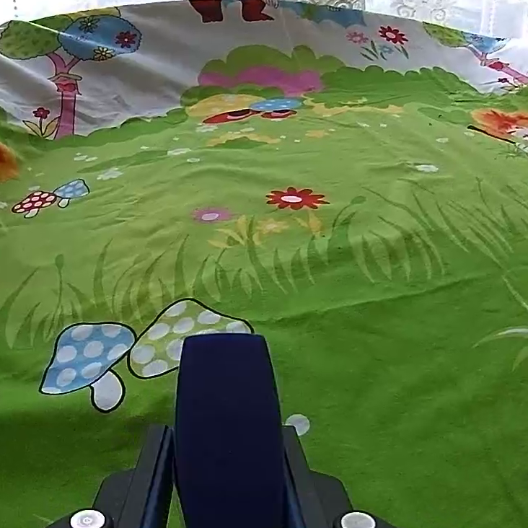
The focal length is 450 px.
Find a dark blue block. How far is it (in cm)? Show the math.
Location: (225, 436)
Edge pixels: (175, 443), (281, 433)
Size in pixels = √((281 − 175)² + (443 − 433)²) = 106 px
Real size ≈ 2.3 cm
Distance = focal length × real size / size in pixels = 450 × 2.3 / 106 = 9.8 cm
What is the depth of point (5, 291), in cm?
25.2
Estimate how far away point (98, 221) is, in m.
0.29
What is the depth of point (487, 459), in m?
0.16
